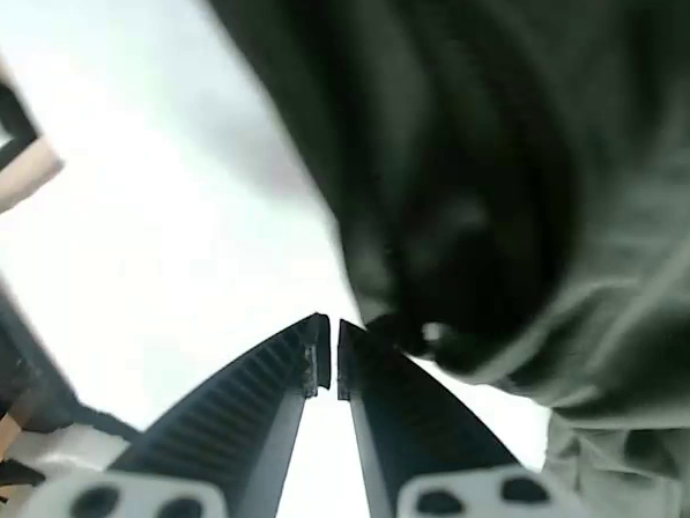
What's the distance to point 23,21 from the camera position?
It's roughly 0.118 metres from the lens.
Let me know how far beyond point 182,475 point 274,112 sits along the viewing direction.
It's 0.038 metres farther away.
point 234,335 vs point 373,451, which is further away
Probably point 234,335.
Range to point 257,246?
Close to 0.150 metres.
